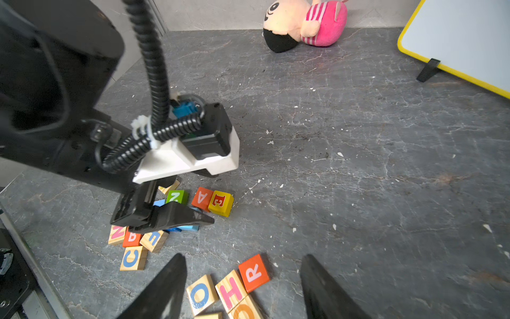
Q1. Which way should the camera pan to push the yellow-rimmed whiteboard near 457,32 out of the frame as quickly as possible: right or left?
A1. left

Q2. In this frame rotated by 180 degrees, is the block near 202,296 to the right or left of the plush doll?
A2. right

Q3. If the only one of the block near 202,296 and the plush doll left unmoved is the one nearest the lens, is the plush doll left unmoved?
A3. no

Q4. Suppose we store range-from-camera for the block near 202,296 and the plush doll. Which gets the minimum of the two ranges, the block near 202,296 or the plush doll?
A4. the block

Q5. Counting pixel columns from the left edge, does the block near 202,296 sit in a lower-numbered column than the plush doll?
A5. yes

